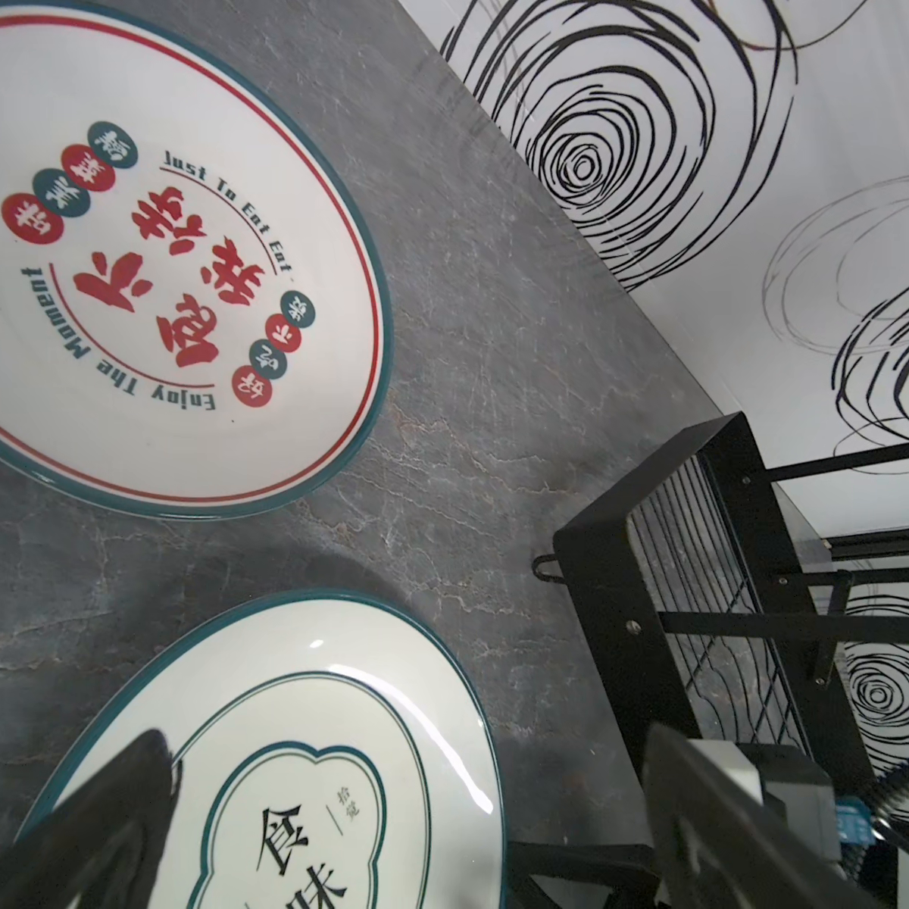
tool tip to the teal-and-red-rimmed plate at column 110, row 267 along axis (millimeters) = 152
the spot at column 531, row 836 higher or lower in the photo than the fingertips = lower
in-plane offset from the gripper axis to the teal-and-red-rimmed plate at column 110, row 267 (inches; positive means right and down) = (-4.8, -2.4)
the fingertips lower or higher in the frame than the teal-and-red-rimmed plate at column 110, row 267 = lower
